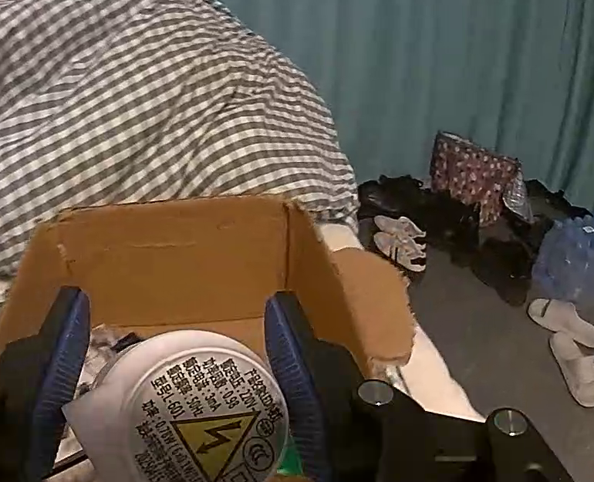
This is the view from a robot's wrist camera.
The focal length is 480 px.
What's the range from the camera to the point at 101,132? [inches]
18.5 in
Judge whether the point at 105,303 lies more than 30 in away from the camera. (Y/N)
N
Work out how far the point at 458,453 is from the camera's viewpoint. [inches]
3.0 in
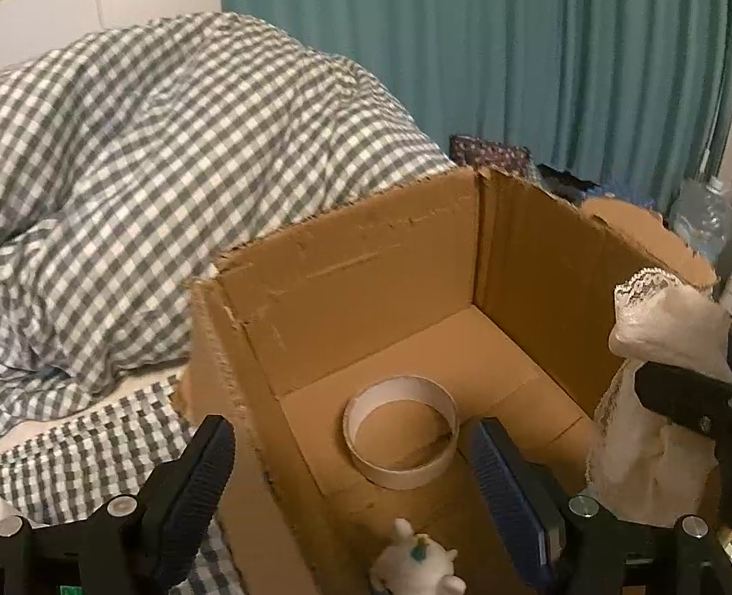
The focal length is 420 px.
What's the range from the camera to the point at 638,16? [inches]
49.4 in
Judge whether the point at 20,355 lies more than 30 in away from the camera. (Y/N)
N
Work out how far the point at 359,508 is from the camera's viewpoint. [inches]
10.6 in
